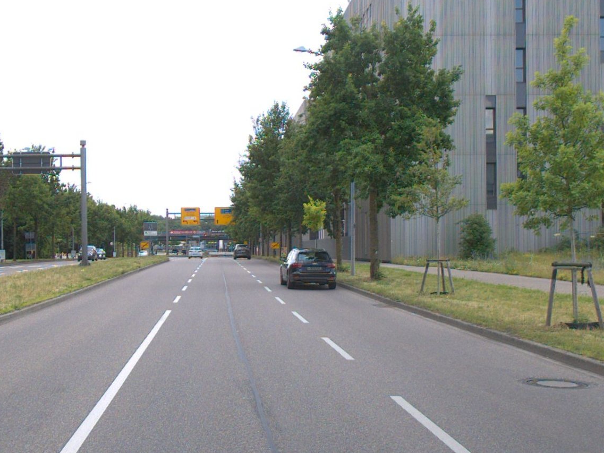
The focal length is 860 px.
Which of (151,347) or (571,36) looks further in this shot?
(571,36)

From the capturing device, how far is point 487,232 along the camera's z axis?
6078 cm

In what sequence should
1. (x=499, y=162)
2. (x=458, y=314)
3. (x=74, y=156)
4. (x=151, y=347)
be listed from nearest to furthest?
(x=151, y=347)
(x=458, y=314)
(x=74, y=156)
(x=499, y=162)

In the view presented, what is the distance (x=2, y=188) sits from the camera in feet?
238

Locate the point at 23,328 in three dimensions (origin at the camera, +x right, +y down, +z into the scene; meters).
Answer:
(-5.10, 1.78, 15.35)

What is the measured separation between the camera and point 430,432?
23.7 feet

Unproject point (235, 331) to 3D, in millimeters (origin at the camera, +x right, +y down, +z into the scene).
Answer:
(-1214, 1812, 15497)

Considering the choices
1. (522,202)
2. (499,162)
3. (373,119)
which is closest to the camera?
(522,202)

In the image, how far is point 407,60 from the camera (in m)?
34.0

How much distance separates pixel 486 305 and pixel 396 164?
1302 centimetres

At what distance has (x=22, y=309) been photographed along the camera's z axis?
17.8m

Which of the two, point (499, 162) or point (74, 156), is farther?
point (499, 162)

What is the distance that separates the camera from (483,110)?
65.9 metres

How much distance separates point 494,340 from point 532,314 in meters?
3.31

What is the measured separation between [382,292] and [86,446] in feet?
66.6

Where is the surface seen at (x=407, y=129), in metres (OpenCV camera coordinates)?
(3.99, -3.51, 33.20)

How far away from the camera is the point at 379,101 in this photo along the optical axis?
1342 inches

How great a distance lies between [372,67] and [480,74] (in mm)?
32693

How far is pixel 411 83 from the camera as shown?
118ft

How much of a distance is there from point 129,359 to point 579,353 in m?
6.12

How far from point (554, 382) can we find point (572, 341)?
3.02m

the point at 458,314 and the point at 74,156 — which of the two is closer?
the point at 458,314

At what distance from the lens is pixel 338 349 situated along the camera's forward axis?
13.0 m
